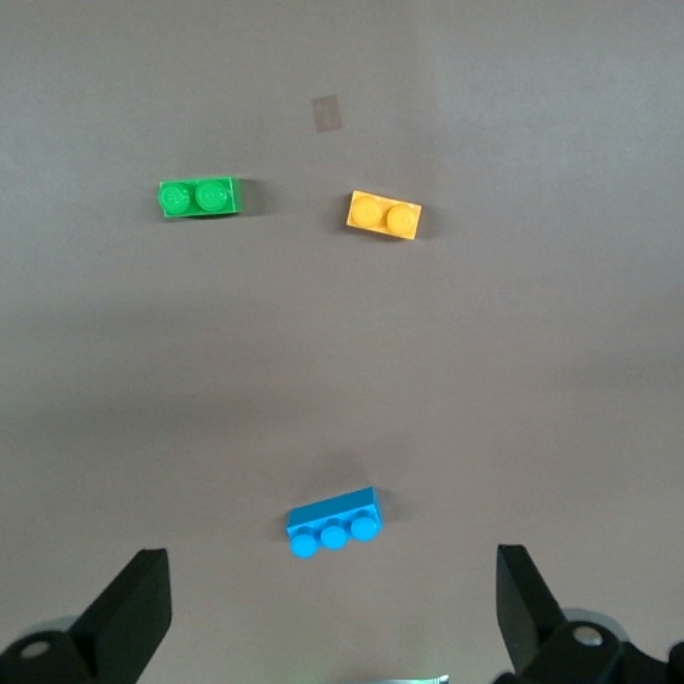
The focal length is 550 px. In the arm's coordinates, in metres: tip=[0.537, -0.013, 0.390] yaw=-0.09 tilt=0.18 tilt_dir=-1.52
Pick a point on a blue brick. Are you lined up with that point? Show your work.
Blue brick: at (334, 522)
Spot straight below the gripper: (349, 307)
Gap right in the picture ≈ -0.021 m
Gap up in the picture ≈ -0.216 m
Picture right, in the arm's axes = (cos(yaw), sin(yaw)) = (cos(-0.09), sin(-0.09)) = (0.996, -0.090)
Picture up, in the arm's axes = (-sin(yaw), cos(yaw)) = (0.090, 0.996)
Move = gap right × picture right + gap up × picture up = -0.021 × (0.996, -0.090) + (-0.216) × (0.090, 0.996) = (-0.040, -0.213) m
New position = tip + move = (0.537, -0.013) + (-0.040, -0.213) = (0.497, -0.226) m
Length of the move = √((-0.040)² + (-0.213)²) = 0.217 m
Lined up (within 0.02 m)? 0.217 ≥ 0.02, so no
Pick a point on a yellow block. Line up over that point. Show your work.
Yellow block: at (384, 214)
Spot straight below the gripper: (349, 307)
Gap right in the picture ≈ 0.033 m
Gap up in the picture ≈ 0.089 m
Picture right, in the arm's axes = (cos(yaw), sin(yaw)) = (cos(-0.09), sin(-0.09)) = (0.996, -0.090)
Picture up, in the arm's axes = (-sin(yaw), cos(yaw)) = (0.090, 0.996)
Move = gap right × picture right + gap up × picture up = 0.033 × (0.996, -0.090) + 0.089 × (0.090, 0.996) = (0.041, 0.086) m
New position = tip + move = (0.537, -0.013) + (0.041, 0.086) = (0.578, 0.073) m
Length of the move = √(0.041² + 0.086²) = 0.095 m
Already lined up (within 0.02 m)? 0.095 ≥ 0.02, so no
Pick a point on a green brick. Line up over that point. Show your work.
Green brick: at (197, 197)
Spot straight below the gripper: (349, 307)
Gap right in the picture ≈ -0.126 m
Gap up in the picture ≈ 0.107 m
Picture right, in the arm's axes = (cos(yaw), sin(yaw)) = (cos(-0.09), sin(-0.09)) = (0.996, -0.090)
Picture up, in the arm's axes = (-sin(yaw), cos(yaw)) = (0.090, 0.996)
Move = gap right × picture right + gap up × picture up = -0.126 × (0.996, -0.090) + 0.107 × (0.090, 0.996) = (-0.116, 0.118) m
New position = tip + move = (0.537, -0.013) + (-0.116, 0.118) = (0.421, 0.105) m
Length of the move = √((-0.116)² + 0.118²) = 0.165 m
Already lined up (within 0.02 m)? 0.165 ≥ 0.02, so no
